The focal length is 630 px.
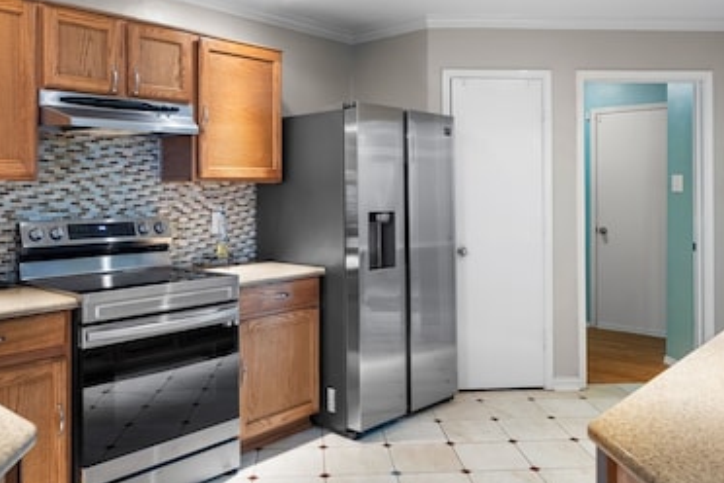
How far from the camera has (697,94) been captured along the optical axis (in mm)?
4074

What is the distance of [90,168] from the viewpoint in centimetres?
307

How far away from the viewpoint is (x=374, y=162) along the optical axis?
3.36 meters

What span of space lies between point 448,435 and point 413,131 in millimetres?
1660

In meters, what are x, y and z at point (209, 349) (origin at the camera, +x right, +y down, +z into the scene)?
(-0.69, 0.48, 2.88)

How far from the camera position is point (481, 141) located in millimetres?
3969

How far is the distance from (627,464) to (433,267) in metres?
2.74

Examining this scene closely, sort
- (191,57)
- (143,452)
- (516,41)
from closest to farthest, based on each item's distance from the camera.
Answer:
(143,452)
(191,57)
(516,41)

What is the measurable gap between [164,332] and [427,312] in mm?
1587

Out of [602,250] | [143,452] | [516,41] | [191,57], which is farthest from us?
[602,250]

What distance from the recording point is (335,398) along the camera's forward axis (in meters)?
3.46

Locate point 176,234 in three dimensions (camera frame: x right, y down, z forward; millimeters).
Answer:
(-1023, -43, 3458)

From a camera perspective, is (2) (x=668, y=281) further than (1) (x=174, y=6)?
Yes

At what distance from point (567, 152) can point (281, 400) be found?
2.32 meters

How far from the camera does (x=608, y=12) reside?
12.5 feet

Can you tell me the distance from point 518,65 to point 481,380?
2020mm

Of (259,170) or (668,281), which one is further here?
(668,281)

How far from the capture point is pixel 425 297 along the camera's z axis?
3688 millimetres

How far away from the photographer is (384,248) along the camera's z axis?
11.4 ft

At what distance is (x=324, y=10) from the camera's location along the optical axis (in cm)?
376

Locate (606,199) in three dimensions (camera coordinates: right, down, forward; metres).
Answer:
(2.21, -0.39, 5.72)

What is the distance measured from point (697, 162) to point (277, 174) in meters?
2.76

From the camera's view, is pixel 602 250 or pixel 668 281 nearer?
pixel 668 281
